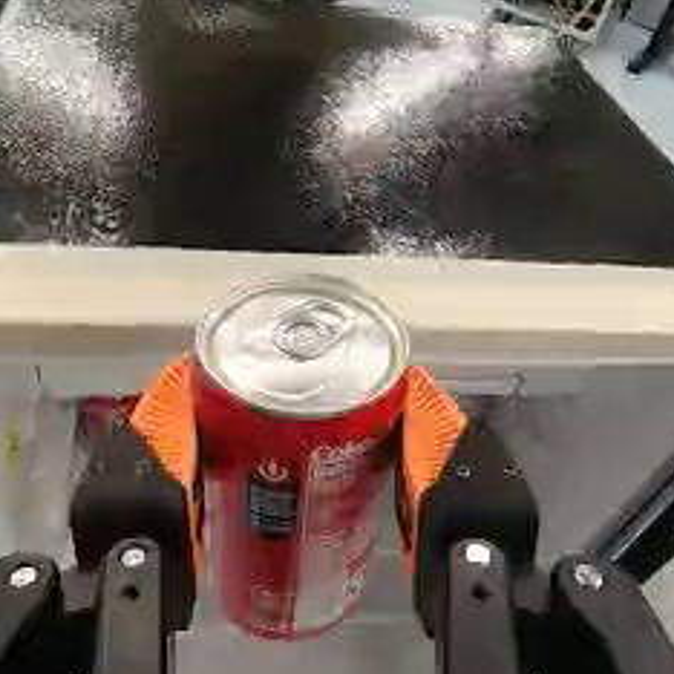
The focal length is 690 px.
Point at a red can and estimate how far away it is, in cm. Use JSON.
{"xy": [303, 358], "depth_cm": 13.4}
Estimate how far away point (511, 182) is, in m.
0.423
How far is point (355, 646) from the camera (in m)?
0.880
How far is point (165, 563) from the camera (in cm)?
12.7
